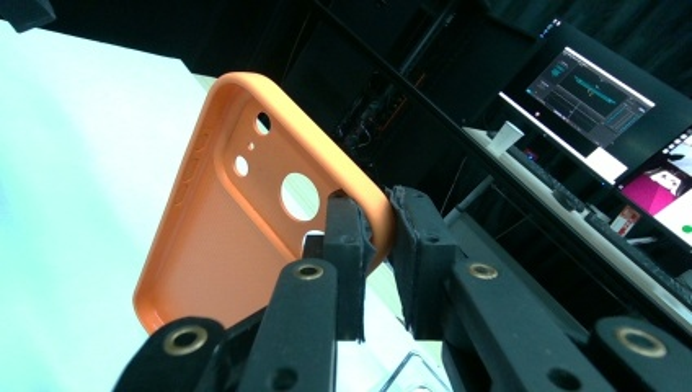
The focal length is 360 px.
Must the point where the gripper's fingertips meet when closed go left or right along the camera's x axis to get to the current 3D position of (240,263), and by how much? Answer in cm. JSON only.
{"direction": "left", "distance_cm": 5.0}

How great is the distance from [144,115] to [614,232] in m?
1.43

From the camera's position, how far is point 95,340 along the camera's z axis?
0.23m

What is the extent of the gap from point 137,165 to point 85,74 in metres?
0.17

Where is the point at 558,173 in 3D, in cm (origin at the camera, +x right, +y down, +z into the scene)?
(103.1, -10.2, 170.1)

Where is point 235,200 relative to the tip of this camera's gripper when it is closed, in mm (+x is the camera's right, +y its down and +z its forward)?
(-47, -5, 12)

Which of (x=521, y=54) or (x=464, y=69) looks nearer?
(x=521, y=54)

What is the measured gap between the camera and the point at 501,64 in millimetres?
1484

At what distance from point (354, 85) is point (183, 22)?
2.365ft

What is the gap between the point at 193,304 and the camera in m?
0.17

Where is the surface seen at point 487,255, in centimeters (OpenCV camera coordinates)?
(64.8, 27.6, 161.6)

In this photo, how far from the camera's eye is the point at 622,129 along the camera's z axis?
4.181 ft

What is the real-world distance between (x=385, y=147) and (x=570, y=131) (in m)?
0.96

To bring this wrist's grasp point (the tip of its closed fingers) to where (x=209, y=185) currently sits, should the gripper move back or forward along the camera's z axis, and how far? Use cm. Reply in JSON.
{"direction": "forward", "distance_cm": 1.9}

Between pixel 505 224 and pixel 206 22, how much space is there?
156.1 cm

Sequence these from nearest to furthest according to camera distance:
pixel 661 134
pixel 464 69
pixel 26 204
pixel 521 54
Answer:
pixel 26 204 < pixel 661 134 < pixel 521 54 < pixel 464 69

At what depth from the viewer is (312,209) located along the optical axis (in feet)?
1.73

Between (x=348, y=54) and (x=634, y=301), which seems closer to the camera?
(x=634, y=301)

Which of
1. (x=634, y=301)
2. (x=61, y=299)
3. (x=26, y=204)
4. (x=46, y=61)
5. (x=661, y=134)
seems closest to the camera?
(x=61, y=299)

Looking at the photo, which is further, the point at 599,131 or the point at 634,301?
the point at 599,131

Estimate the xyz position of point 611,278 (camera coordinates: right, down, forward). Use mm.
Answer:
(658, 206, 870)

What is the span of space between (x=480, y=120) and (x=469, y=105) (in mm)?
82

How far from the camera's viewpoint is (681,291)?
1.09 m

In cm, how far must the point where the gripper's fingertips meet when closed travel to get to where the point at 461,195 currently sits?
175.6

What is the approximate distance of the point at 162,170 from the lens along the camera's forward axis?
1.258 ft

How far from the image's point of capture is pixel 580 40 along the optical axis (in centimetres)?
133.3

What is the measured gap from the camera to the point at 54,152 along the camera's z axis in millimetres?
323
